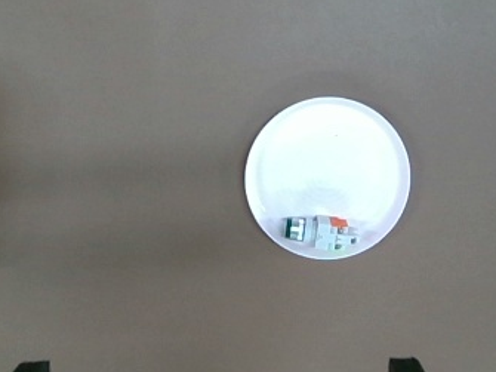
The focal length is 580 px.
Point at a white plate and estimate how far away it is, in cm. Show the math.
Pixel: (329, 156)
Edge pixels: (270, 236), (386, 120)
Span in pixels = √((386 - 270)² + (236 - 120)²) = 164 px
Physical span ≈ 18.5 cm
Distance = focal length × physical span / span in pixels = 580 × 18.5 / 164 = 65.4 cm
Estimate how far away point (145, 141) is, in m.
0.661
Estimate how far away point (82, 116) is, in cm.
65.9
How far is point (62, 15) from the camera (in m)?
0.642
